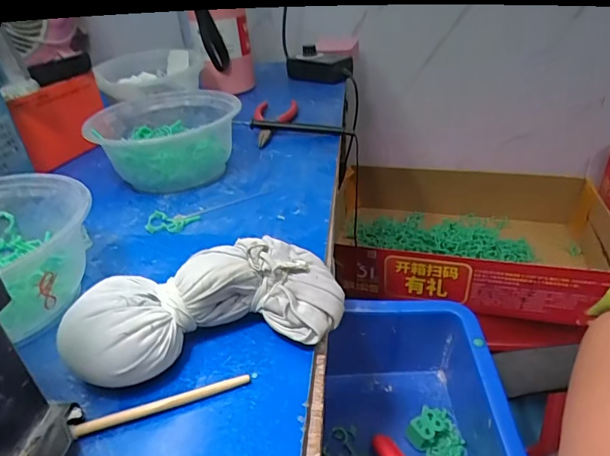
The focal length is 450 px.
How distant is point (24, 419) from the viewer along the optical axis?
7.39 inches

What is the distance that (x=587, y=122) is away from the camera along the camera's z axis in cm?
85.2

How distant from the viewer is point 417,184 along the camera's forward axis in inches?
32.20

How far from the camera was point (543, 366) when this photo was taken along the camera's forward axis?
39.5 centimetres

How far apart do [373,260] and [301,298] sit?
410mm

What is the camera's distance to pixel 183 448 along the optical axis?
0.646 ft

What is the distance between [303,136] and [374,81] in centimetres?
32.4

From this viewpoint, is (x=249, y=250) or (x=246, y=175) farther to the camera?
(x=246, y=175)

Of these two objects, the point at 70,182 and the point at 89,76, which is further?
the point at 89,76

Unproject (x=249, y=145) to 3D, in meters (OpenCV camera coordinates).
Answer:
(-0.059, -0.088, 0.484)

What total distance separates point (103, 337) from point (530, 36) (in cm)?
69.6

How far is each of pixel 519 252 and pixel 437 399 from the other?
16.83 inches

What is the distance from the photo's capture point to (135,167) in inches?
14.91

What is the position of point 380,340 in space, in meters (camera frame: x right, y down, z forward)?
(0.061, 0.091, 0.370)

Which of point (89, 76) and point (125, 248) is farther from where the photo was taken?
point (89, 76)

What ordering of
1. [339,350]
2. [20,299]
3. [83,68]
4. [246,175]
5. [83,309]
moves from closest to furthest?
[83,309] → [20,299] → [339,350] → [246,175] → [83,68]

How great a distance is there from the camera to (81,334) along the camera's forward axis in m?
0.21

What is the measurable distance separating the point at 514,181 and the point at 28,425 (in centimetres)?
77.0

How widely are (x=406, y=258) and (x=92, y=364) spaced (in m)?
0.48

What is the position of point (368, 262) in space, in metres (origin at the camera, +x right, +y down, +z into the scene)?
(0.090, 0.049, 0.644)

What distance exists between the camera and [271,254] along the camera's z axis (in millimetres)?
242

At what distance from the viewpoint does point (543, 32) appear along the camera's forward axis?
68.1cm

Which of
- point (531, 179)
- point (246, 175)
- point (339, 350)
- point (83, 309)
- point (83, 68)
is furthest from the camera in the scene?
point (531, 179)
